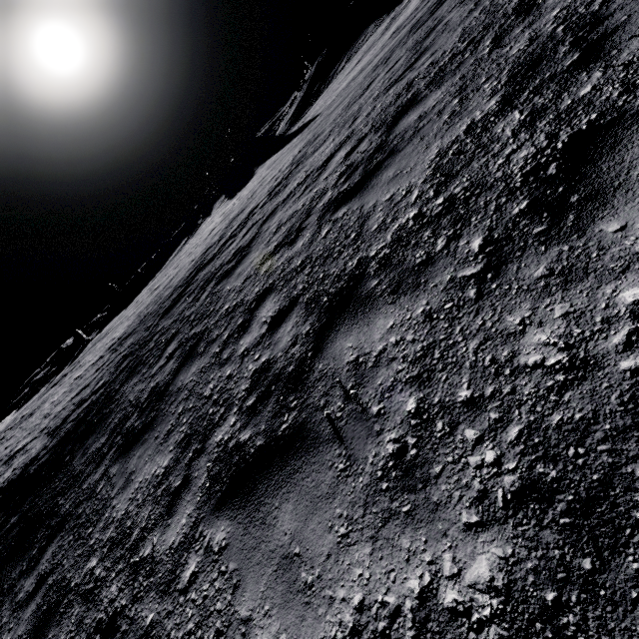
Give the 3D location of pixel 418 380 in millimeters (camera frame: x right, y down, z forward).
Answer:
(657, 406, 2113)

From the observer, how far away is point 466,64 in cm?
465

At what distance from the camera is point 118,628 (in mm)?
3002

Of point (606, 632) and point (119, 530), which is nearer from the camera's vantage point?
point (606, 632)

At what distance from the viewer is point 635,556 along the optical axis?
1.08m

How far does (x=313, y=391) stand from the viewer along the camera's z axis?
2.86m

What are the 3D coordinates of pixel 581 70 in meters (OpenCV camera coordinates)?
(2.22, -2.11, 2.70)

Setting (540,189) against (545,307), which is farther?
(540,189)

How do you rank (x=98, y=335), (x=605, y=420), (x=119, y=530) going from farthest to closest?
(x=98, y=335)
(x=119, y=530)
(x=605, y=420)

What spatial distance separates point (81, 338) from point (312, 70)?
48.4 m

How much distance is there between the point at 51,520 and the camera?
658 cm

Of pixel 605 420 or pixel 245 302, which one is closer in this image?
pixel 605 420

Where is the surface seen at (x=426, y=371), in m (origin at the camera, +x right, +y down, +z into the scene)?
(0.71, 0.35, 2.11)

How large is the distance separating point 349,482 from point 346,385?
74 centimetres

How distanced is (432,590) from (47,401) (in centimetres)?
2399

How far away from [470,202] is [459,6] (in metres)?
7.52

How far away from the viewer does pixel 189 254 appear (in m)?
17.8

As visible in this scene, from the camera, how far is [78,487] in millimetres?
6555

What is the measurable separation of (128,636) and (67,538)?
368 cm

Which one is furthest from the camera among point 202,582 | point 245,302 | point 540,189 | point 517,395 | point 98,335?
point 98,335

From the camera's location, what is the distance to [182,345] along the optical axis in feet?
22.9

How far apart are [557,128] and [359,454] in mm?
2906

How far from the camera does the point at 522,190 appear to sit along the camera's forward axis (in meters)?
2.40
